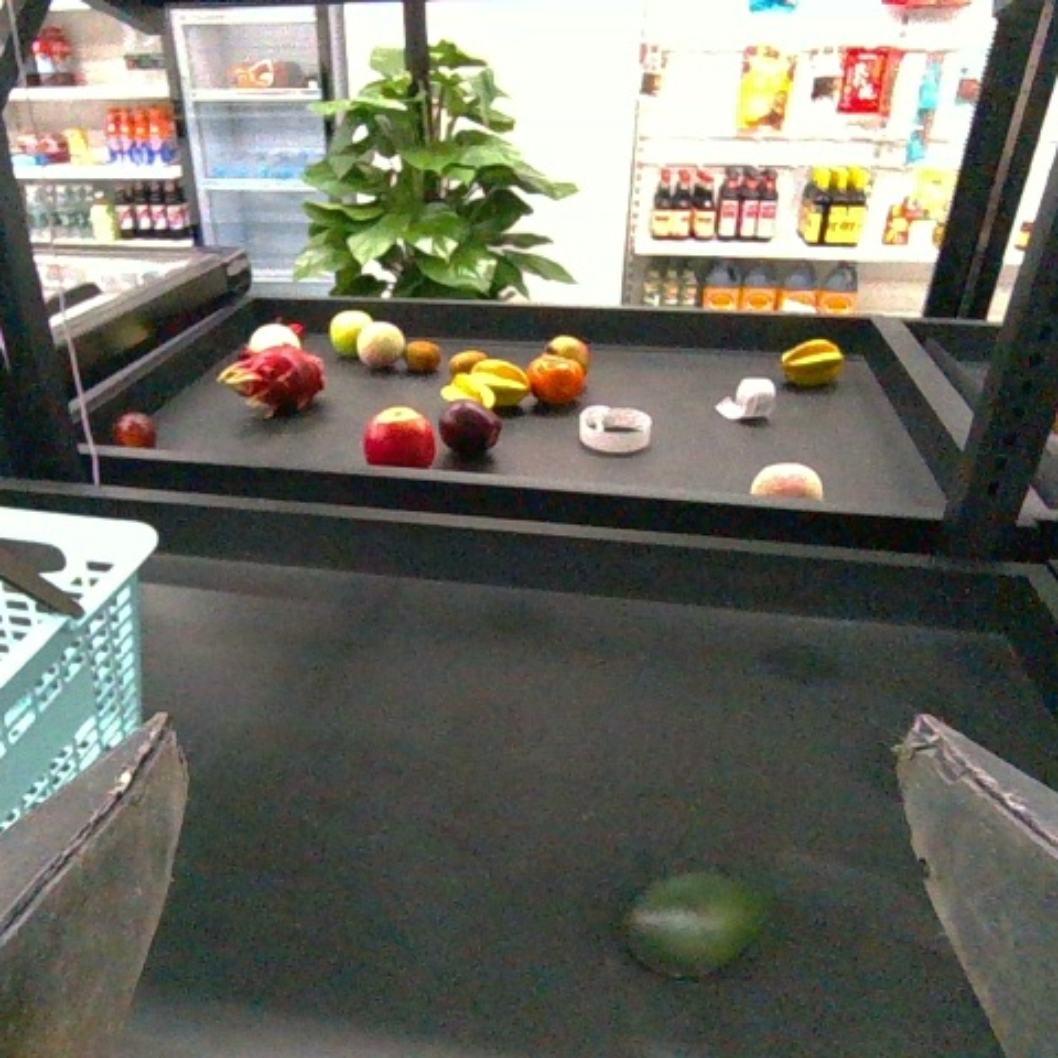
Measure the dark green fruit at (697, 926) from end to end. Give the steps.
Actual size ≈ 6.9 cm
Endpoints: (636, 900), (747, 947)
Size in pixels = √((747 - 636)² + (947 - 900)²) = 121 px
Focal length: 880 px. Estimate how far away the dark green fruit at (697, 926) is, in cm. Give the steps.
Depth = focal length · actual size / size in pixels = 880 · 6.9 / 121 = 50.2 cm
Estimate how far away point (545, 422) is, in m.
1.25
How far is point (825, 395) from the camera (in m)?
1.30
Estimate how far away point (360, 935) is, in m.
0.56
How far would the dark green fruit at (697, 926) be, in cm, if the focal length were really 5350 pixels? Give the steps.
Depth = focal length · actual size / size in pixels = 5350 · 6.9 / 121 = 305.1 cm
